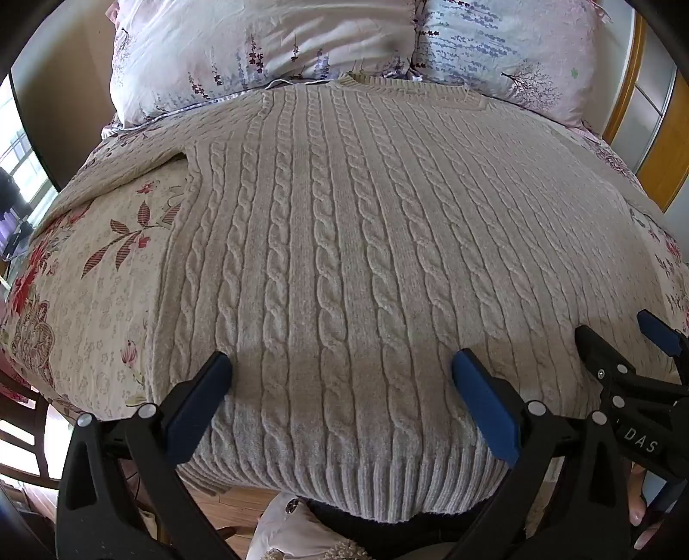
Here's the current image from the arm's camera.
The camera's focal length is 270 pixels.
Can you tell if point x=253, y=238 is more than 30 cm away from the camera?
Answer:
Nope
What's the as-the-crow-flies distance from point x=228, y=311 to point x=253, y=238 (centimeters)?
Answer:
5 cm
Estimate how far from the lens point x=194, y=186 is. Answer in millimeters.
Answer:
171 mm
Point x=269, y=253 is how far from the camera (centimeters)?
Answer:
14 cm
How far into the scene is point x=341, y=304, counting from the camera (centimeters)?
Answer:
12 cm
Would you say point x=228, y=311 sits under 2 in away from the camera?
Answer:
Nope
